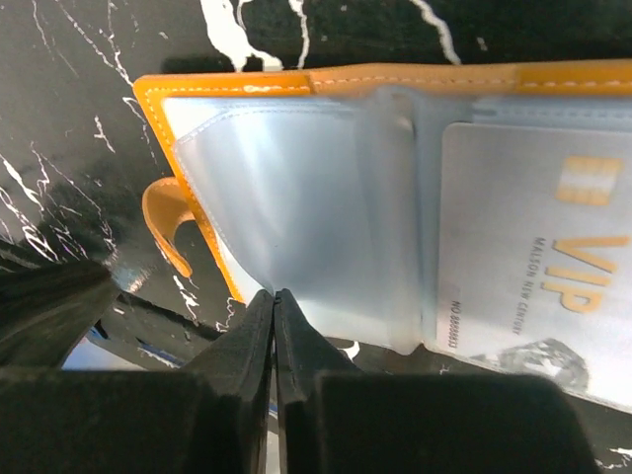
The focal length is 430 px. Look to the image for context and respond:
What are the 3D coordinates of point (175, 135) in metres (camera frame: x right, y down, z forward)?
(-0.044, -0.031, 0.130)

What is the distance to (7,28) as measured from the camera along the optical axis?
13.8 cm

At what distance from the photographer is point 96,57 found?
13.0 cm

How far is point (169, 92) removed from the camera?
11.9cm

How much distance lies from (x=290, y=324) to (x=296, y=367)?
2.7 cm

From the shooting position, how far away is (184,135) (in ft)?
0.414

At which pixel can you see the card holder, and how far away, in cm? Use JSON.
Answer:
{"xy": [412, 79], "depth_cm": 9.1}

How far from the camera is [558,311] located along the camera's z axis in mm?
111

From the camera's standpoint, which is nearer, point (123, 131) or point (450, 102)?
point (450, 102)

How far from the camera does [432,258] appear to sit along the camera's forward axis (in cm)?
11.8

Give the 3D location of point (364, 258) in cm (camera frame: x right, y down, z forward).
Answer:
(1.4, 0.6, 12.7)

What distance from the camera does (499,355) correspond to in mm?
134

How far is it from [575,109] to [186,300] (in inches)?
8.19

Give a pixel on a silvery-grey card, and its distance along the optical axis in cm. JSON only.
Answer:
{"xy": [550, 237], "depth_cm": 9.7}

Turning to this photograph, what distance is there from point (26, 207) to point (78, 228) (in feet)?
0.146

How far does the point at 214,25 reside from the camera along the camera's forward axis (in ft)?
0.346

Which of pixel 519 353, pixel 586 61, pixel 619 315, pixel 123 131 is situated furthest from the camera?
pixel 123 131

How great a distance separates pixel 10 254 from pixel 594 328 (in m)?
0.390

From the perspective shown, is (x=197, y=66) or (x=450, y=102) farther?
(x=197, y=66)
